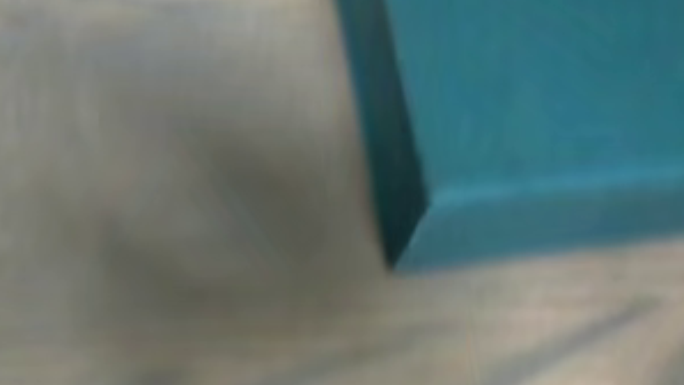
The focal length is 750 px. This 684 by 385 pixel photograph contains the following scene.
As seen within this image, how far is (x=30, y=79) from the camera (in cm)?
35.1

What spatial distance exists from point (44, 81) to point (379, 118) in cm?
16.0

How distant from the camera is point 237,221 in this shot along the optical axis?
333mm

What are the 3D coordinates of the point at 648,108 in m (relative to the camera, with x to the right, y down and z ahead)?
(0.114, -0.031, 0.283)

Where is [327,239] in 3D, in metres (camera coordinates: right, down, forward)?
(-0.007, 0.022, 0.335)

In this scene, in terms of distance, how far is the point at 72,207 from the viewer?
0.327 metres

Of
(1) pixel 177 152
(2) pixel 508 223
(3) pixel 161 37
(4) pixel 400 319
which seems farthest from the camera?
(3) pixel 161 37

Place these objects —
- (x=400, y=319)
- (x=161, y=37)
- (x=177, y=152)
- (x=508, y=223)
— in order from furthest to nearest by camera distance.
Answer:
(x=161, y=37) → (x=177, y=152) → (x=400, y=319) → (x=508, y=223)

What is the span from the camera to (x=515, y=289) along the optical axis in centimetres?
33.6

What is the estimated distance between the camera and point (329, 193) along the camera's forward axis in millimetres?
345

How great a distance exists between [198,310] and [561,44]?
0.593ft

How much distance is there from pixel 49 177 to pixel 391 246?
15.5cm

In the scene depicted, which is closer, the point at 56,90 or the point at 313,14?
the point at 56,90

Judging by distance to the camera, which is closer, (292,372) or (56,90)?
(292,372)

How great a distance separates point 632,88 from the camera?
0.286 metres

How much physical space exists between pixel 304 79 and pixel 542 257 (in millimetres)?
142

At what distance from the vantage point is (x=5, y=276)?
0.311m

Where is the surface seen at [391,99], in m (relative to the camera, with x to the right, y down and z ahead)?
(0.019, -0.036, 0.296)

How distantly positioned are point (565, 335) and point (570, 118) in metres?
0.106

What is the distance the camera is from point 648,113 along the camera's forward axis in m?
0.282

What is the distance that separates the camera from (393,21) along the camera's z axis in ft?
0.934

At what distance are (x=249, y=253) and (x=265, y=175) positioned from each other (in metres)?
0.039

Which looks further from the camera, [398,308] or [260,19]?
[260,19]
